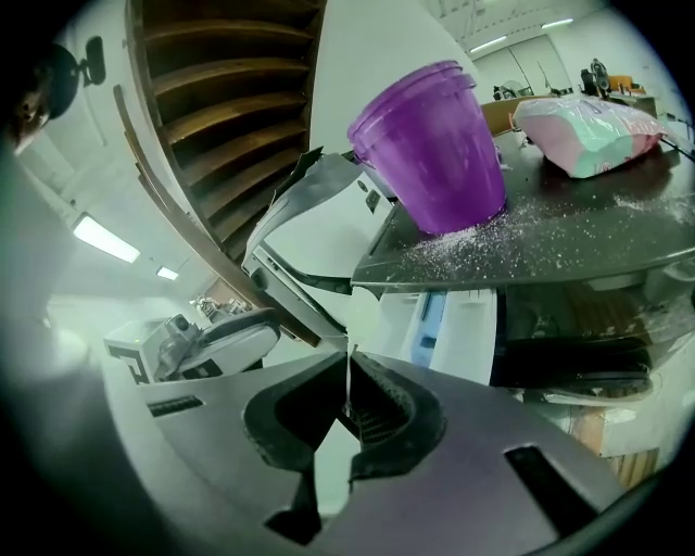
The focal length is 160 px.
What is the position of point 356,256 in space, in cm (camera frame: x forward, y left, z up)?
(50.4, -2.5, 4.9)

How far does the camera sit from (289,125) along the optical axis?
115.1 cm

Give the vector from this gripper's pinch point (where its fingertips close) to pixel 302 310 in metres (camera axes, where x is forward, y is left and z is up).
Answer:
(0.667, 0.217, -0.129)

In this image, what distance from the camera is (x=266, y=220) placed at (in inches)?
20.04

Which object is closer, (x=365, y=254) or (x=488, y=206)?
(x=488, y=206)

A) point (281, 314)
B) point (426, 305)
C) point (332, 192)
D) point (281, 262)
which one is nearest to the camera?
point (426, 305)

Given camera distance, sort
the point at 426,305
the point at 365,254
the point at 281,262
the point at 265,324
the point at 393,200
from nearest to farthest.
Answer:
the point at 265,324 < the point at 426,305 < the point at 365,254 < the point at 281,262 < the point at 393,200

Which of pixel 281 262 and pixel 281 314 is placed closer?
pixel 281 262

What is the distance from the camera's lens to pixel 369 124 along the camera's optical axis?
127 mm

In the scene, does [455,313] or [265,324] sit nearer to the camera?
[265,324]

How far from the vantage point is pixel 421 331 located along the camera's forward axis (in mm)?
191

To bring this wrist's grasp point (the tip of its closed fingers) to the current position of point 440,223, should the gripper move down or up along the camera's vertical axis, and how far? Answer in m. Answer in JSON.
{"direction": "up", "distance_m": 0.115}

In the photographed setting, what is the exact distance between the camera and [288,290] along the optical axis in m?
0.68

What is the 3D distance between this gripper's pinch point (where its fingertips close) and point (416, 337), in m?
0.13

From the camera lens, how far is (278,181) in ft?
5.05

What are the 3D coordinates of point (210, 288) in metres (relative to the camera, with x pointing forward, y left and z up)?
(3.682, 3.737, -0.425)

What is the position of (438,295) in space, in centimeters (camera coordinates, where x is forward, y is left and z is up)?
(20.6, -12.1, -3.2)

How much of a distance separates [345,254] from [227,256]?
4.151ft

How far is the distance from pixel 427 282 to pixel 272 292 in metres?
0.79

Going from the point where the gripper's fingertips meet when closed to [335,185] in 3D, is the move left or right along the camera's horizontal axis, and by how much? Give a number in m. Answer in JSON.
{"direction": "left", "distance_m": 0.034}

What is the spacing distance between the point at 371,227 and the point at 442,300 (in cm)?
37.1

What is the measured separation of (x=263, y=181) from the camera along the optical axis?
127.1 centimetres

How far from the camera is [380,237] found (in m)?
0.31

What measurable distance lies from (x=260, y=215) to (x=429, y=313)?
5.760ft

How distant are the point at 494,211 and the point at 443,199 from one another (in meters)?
0.07

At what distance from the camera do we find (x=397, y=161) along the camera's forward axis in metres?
0.15

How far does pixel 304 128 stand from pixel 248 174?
712mm
